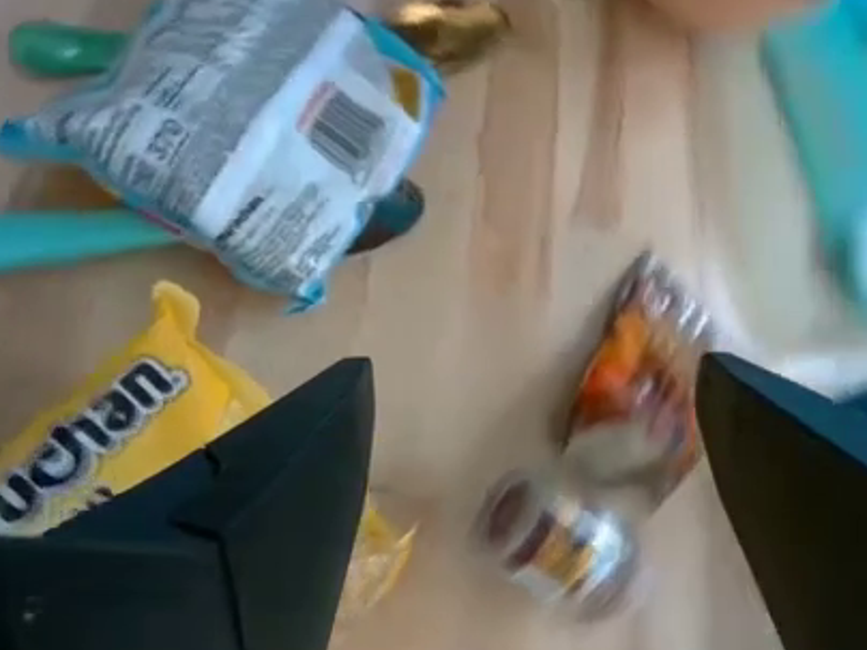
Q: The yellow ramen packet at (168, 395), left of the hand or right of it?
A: Easy: left.
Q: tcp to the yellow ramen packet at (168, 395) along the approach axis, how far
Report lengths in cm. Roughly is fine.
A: About 7 centimeters, forward only.
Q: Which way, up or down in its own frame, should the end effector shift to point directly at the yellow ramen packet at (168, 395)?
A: Go down.
